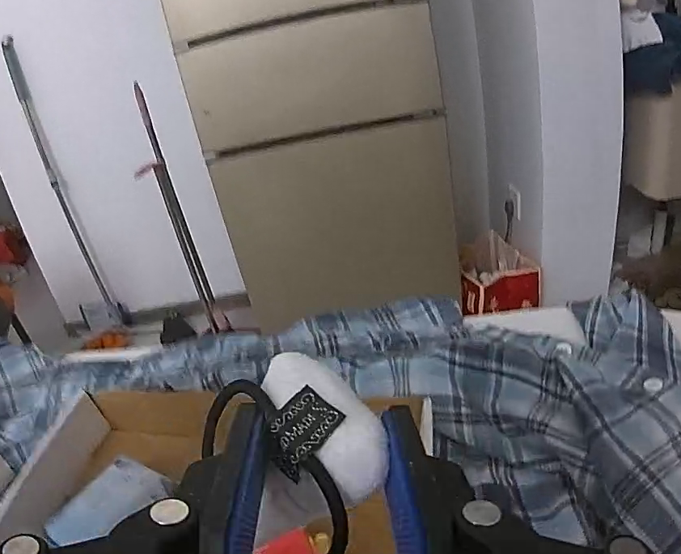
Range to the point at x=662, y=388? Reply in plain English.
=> It's roughly 0.24 meters from the lens.
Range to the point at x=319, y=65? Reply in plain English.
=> It's roughly 0.93 meters from the lens.
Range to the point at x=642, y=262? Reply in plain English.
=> It's roughly 1.61 meters from the lens.
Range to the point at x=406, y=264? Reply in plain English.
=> It's roughly 1.17 meters from the lens.
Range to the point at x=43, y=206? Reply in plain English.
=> It's roughly 1.57 meters from the lens.
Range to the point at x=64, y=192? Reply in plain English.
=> It's roughly 1.55 meters from the lens.
